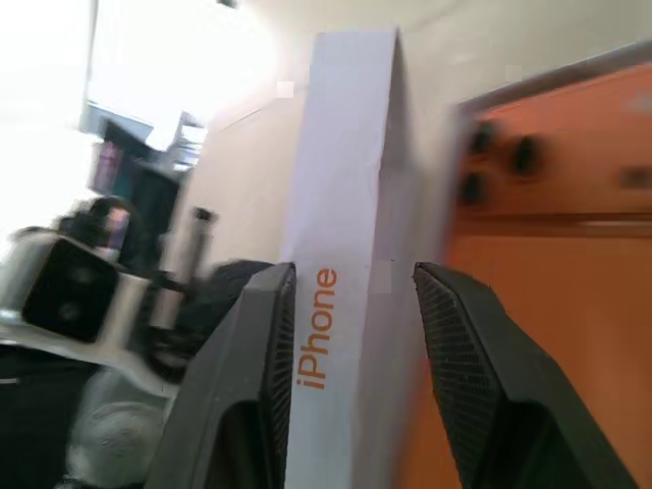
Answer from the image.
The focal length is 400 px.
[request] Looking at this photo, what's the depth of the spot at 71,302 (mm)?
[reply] About 168 millimetres
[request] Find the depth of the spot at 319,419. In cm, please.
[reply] About 9.5 centimetres
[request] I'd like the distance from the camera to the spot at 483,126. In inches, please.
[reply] About 6.7 inches
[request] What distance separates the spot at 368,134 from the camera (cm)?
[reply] About 10.7 centimetres
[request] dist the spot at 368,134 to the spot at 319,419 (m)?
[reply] About 0.073 metres
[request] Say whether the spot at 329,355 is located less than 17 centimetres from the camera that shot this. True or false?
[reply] True
